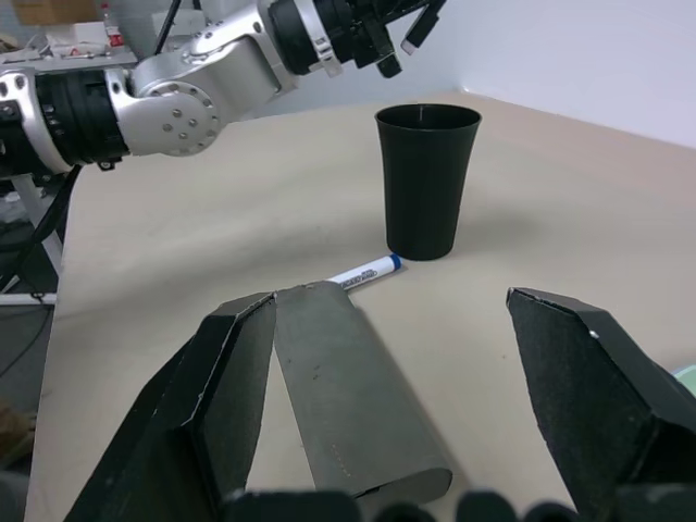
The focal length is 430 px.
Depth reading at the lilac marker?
The camera can't see the lilac marker from here.
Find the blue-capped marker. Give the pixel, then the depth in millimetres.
x=364, y=273, 320 mm
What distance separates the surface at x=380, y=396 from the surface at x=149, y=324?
About 177 mm
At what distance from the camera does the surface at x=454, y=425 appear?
About 222 mm
